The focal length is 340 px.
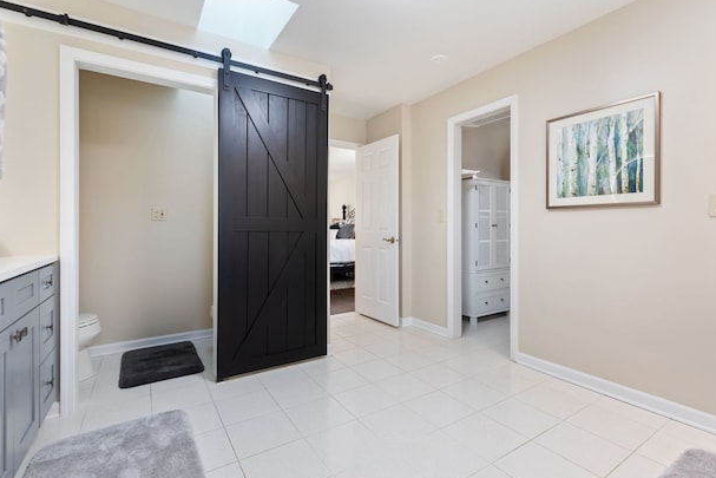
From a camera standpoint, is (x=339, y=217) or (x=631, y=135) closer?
(x=631, y=135)

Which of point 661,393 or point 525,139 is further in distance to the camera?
point 525,139

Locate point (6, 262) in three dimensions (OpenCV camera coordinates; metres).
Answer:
(-1.62, 0.11, 1.62)

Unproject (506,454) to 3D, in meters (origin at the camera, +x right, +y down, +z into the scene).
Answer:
(0.73, 1.06, 1.67)

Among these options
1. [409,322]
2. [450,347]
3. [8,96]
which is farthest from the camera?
[409,322]

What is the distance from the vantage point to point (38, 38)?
2001 millimetres

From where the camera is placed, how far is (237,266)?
253 centimetres

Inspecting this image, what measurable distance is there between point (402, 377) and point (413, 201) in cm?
205

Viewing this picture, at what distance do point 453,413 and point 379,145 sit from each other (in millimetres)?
2974

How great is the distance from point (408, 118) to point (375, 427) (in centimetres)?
323

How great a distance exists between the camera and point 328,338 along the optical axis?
9.87 ft

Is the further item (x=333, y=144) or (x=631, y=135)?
(x=333, y=144)

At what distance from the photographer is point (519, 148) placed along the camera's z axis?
279 cm

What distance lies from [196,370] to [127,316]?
3.27ft

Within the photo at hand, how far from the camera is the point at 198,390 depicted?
2365 mm

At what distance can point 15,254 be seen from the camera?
1.93 m

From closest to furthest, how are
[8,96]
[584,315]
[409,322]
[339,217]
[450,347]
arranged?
[8,96]
[584,315]
[450,347]
[409,322]
[339,217]

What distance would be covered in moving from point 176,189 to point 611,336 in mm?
3779

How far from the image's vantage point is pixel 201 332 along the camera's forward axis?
3456mm

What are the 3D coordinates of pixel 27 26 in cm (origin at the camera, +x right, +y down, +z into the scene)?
(-187, -120, 198)

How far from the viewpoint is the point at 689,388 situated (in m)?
1.92

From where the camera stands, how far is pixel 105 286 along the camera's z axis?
305 centimetres

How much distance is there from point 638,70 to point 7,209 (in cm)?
380
